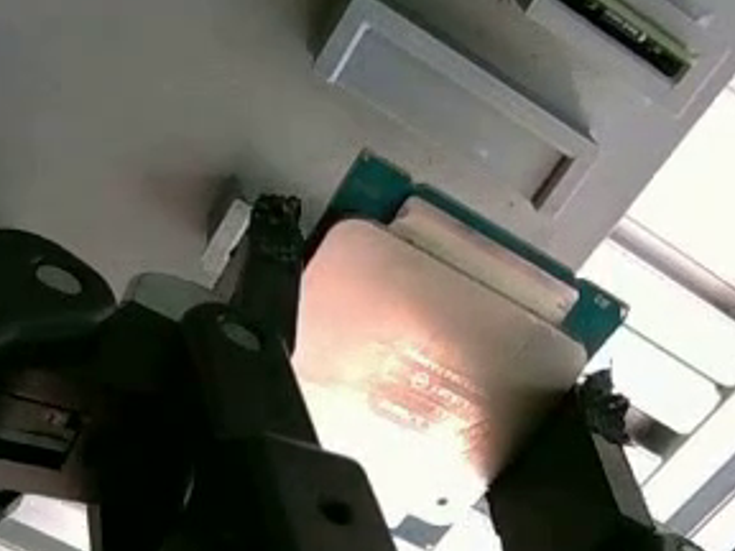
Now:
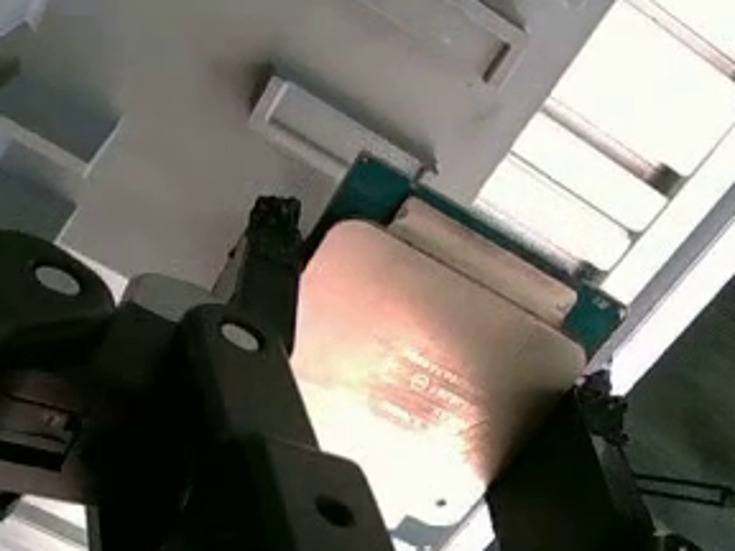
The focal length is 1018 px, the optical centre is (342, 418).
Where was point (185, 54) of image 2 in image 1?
[113, 163]
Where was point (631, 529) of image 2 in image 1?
on the gripper
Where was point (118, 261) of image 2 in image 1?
hidden
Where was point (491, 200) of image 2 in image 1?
hidden
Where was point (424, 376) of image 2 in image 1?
moved
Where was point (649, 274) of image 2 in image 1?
out of view
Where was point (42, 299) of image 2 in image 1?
on the gripper
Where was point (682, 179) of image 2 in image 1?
out of view
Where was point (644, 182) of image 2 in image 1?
out of view
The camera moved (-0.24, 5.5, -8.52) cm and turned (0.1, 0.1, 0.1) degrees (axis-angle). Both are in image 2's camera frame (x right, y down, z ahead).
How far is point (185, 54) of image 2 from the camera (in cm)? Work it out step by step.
In image 1: (113, 163)
Lens distortion: small
Without the rotation = (113, 163) rotated by (-0.1, -0.1, -0.1) degrees = (111, 165)
Shift in y = 165 - 54 = 111 px
Pixels from centre = 165 - 418 = -253 px
Depth = (focal length * move down - pixels from centre * move ahead) / shift = (1018 * 5.5 - (-253) * (-8.52)) / 111 = (5599 - 2155.56) / 111 = 3443.44 / 111 = 31.0 cm
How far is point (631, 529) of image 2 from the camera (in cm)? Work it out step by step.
In image 1: it moves with the camera, so can't triangulate
Depth ≈ 12.7 cm
